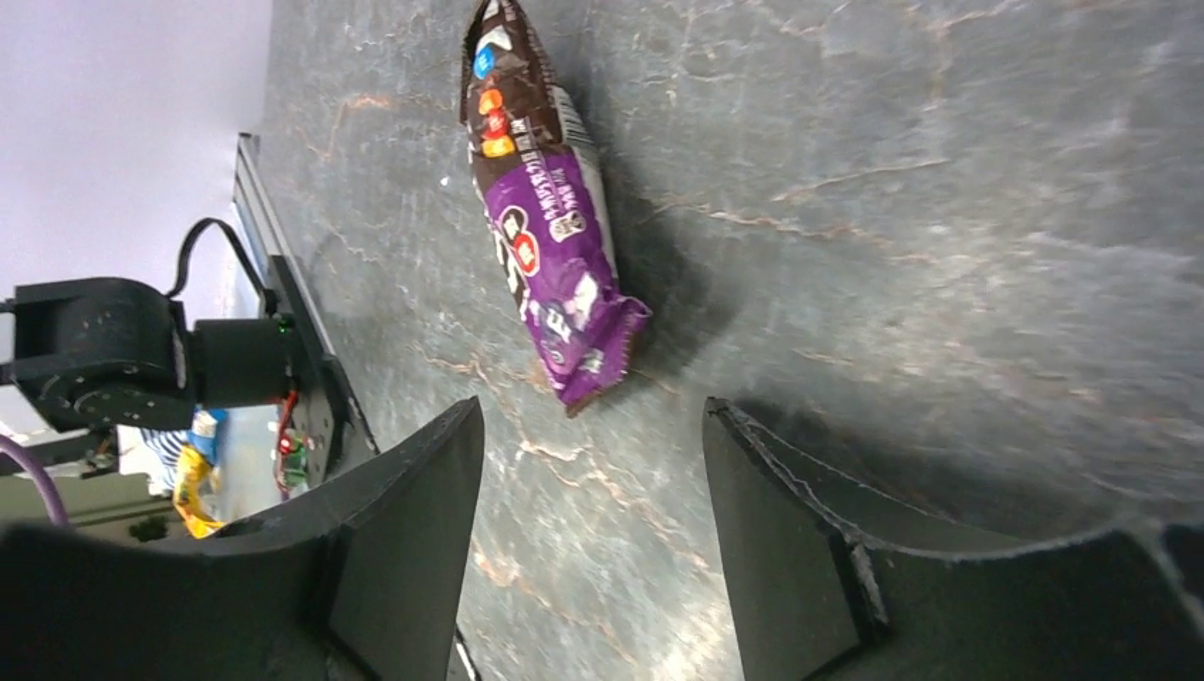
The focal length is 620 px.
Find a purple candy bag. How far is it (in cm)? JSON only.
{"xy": [533, 156], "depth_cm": 16.5}
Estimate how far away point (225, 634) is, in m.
0.052
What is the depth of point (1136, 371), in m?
0.091
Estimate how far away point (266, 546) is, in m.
0.061
